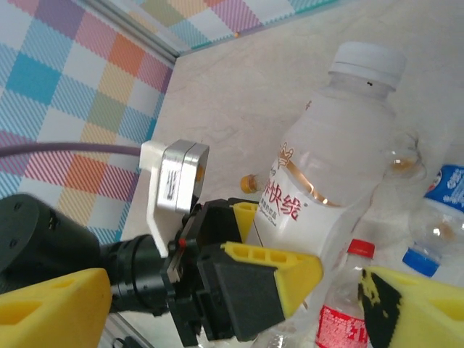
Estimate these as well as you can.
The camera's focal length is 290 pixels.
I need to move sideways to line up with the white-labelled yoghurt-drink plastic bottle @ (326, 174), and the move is 2.2 inches to the right.
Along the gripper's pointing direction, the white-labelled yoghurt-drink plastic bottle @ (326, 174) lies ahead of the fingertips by 3.2 inches.
